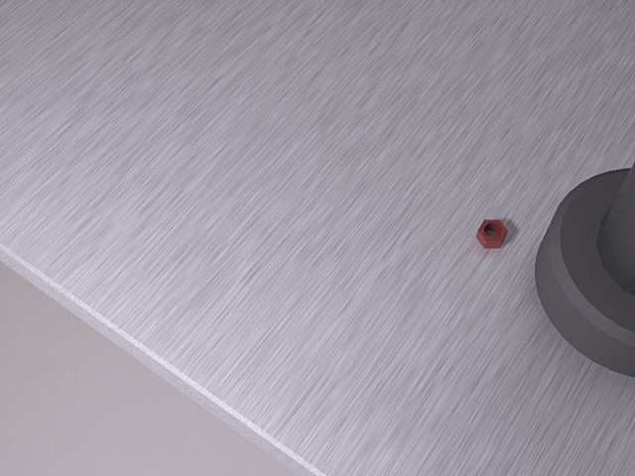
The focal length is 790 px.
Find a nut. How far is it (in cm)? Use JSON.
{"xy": [495, 227], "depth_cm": 39.3}
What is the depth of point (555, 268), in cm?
34.7
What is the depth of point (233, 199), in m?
0.406
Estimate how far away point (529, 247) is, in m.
0.391
